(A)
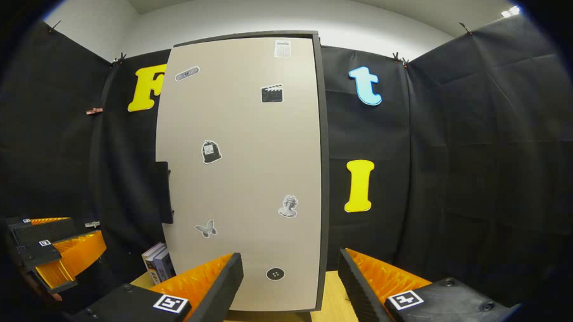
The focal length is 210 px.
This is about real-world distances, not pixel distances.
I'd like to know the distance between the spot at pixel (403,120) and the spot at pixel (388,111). Around 12.8 centimeters.
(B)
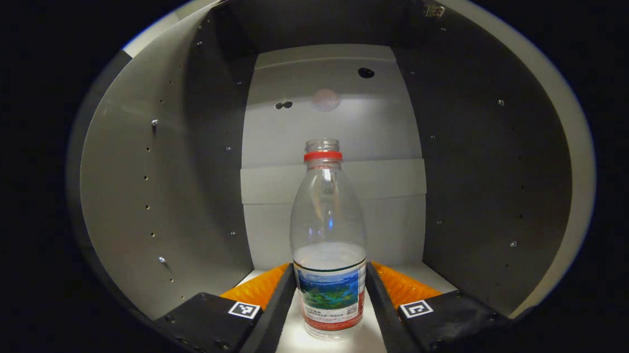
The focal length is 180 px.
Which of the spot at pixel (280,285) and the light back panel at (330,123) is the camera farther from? The light back panel at (330,123) is further.
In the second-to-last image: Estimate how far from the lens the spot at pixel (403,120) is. I'd estimate 110.9 centimeters.
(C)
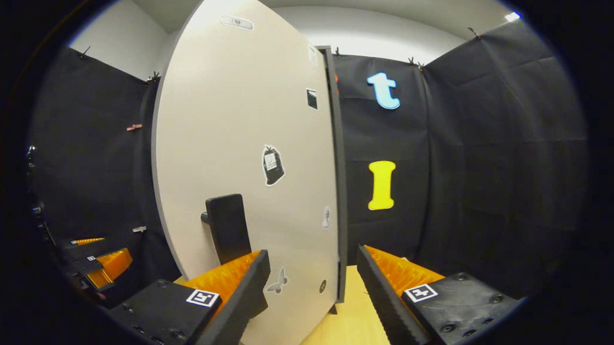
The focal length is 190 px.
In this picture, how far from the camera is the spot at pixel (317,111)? Somewhere near 37.7 centimeters.
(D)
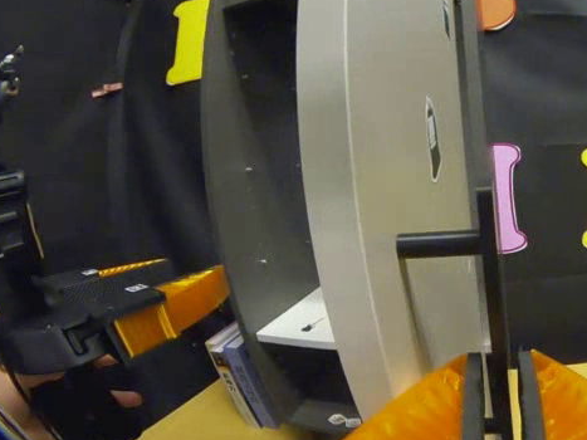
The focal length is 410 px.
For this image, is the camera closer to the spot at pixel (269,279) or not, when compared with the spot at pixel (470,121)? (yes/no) no
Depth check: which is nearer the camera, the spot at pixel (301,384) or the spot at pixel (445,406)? The spot at pixel (445,406) is the nearer one.
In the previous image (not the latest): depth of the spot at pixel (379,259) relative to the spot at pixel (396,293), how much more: Around 4.6 centimeters, I think.
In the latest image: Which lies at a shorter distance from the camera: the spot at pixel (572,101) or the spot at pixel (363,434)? The spot at pixel (363,434) is the nearer one.
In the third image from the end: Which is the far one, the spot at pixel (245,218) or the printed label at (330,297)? It would be the spot at pixel (245,218).
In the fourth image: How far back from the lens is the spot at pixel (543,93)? The spot at pixel (543,93) sits about 85.3 centimeters away.
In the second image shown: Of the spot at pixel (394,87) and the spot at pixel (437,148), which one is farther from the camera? the spot at pixel (394,87)
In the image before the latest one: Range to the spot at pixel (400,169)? 107.7 centimeters from the camera.
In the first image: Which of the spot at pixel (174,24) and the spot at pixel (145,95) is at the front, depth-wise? The closer one is the spot at pixel (145,95).
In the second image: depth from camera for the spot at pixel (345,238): Maybe 11.1 centimeters.
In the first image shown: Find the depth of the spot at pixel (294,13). 114.5 centimeters from the camera.
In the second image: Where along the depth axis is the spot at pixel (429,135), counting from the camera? That's 25.7 centimeters.
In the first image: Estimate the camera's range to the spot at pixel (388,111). That's 110.2 centimeters.
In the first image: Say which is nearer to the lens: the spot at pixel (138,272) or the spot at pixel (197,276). It looks like the spot at pixel (197,276) is nearer.
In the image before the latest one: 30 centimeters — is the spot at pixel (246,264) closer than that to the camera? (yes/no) yes
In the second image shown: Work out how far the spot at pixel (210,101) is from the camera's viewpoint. 22.5 centimeters, roughly.
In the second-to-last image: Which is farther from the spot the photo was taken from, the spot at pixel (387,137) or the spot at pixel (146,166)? the spot at pixel (387,137)
